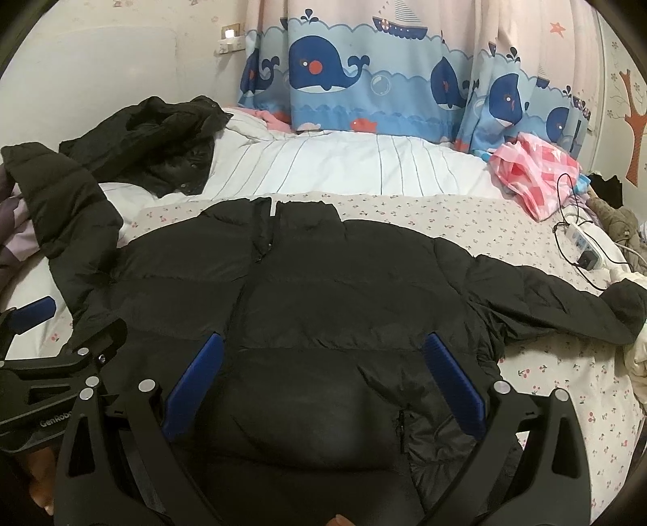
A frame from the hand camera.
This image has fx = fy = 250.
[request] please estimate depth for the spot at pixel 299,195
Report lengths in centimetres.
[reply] The spot at pixel 299,195 appears at a camera distance of 55.7 centimetres.
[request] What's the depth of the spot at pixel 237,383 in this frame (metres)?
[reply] The distance between the lens and the spot at pixel 237,383 is 0.176 metres.
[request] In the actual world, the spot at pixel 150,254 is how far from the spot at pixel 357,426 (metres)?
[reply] The spot at pixel 150,254 and the spot at pixel 357,426 sit about 0.365 metres from each other.
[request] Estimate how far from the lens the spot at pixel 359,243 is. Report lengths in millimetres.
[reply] The z-distance from the camera to the spot at pixel 359,243 is 376 millimetres.
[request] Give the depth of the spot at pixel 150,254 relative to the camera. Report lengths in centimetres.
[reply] The camera is separated from the spot at pixel 150,254 by 32.4 centimetres.
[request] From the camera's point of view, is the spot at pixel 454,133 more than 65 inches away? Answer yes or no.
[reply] No.
